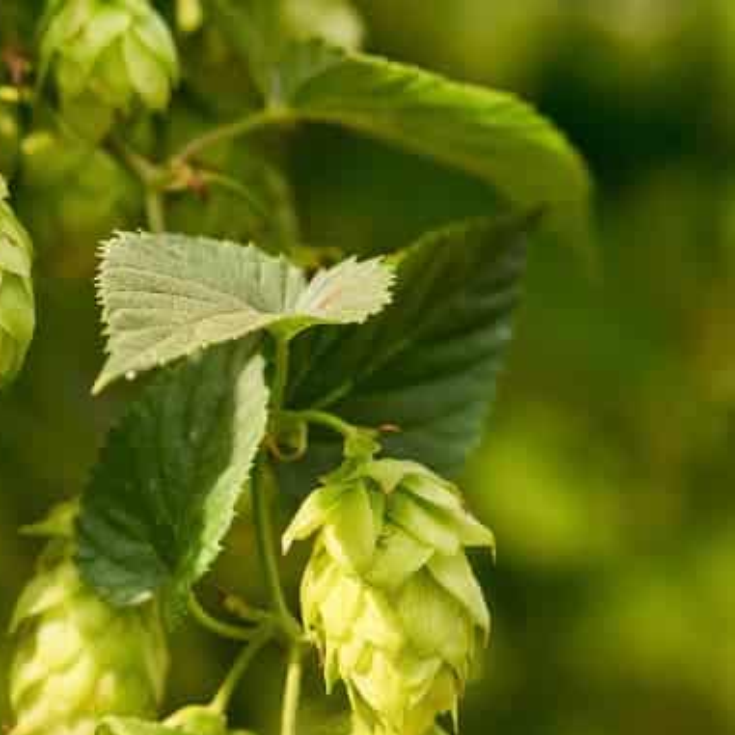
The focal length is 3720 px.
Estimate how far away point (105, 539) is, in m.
0.459
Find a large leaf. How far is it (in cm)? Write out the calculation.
Location: (419, 116)
Endpoints: (215, 8), (589, 186)
Apparent span = √((589 - 215)² + (186 - 8)²) = 414 px
True span ≈ 5.6 cm
Distance from the camera = focal length · true span / apparent span = 3720 · 5.6 / 414 = 50.3 cm
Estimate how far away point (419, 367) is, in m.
0.483
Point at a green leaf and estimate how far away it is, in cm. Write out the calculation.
Location: (217, 298)
Endpoints: (105, 305), (390, 282)
Apparent span = √((390 - 105)² + (305 - 282)²) = 286 px
True span ≈ 3.3 cm
Distance from the camera = focal length · true span / apparent span = 3720 · 3.3 / 286 = 42.9 cm
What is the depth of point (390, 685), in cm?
42.0
